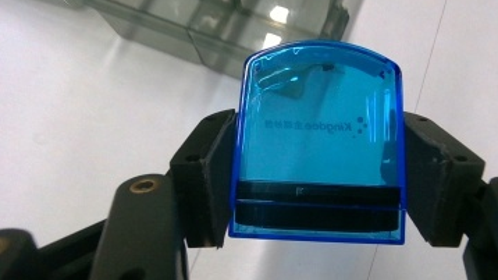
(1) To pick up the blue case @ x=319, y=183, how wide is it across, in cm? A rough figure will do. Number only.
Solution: 5
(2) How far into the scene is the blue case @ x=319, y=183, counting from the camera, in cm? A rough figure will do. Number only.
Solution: 8
